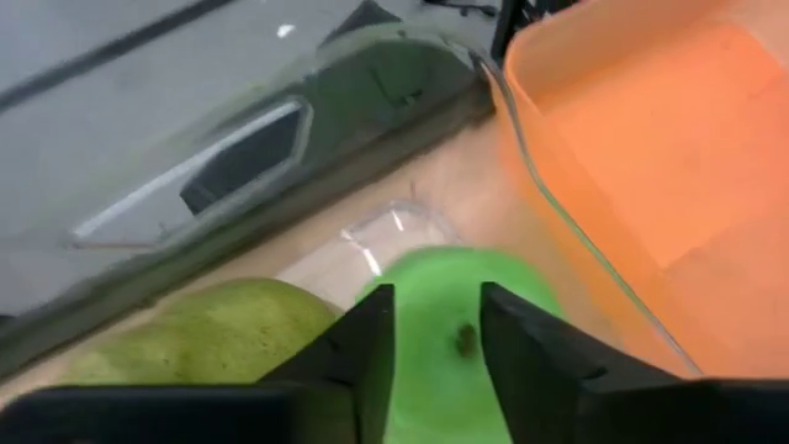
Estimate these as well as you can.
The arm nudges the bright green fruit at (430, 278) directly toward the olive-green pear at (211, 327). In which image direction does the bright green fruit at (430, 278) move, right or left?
left
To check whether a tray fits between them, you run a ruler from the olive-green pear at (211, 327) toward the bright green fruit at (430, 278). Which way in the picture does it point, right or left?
right
